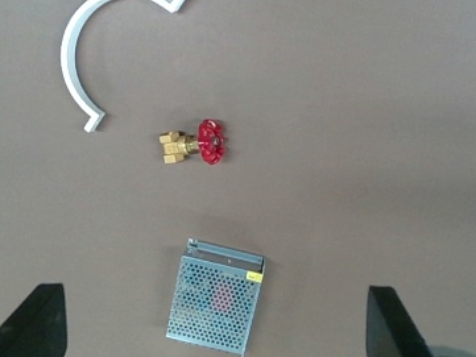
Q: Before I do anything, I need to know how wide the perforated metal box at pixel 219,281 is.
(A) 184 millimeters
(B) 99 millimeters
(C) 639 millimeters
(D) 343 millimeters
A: (B) 99 millimeters
